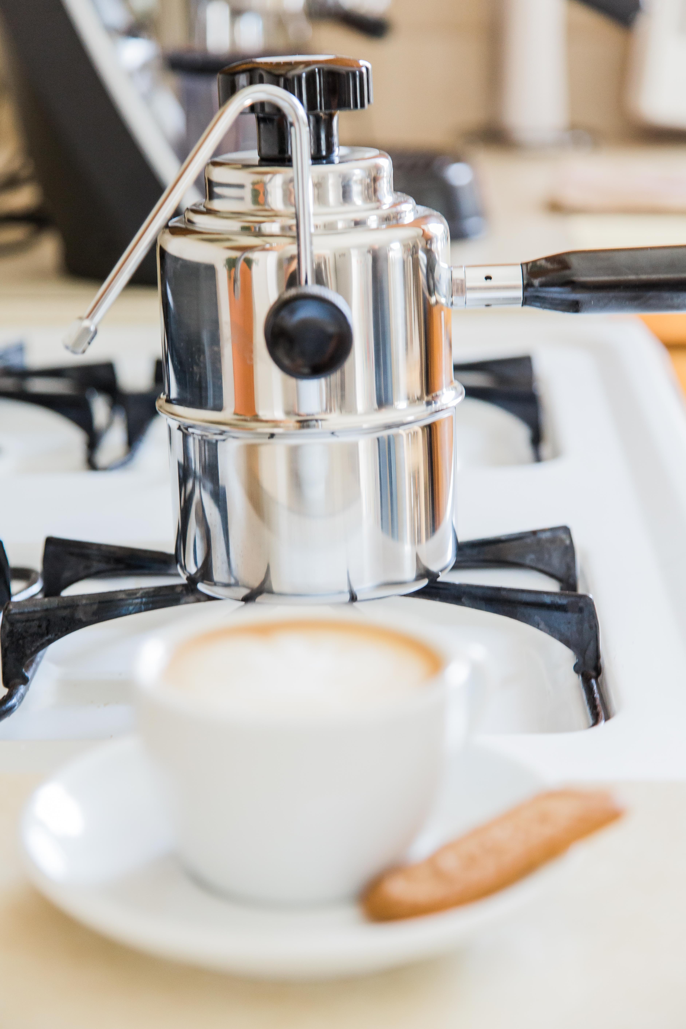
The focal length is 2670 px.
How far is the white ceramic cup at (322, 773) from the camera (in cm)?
84.9
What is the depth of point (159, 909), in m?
0.863
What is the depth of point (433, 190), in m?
2.076
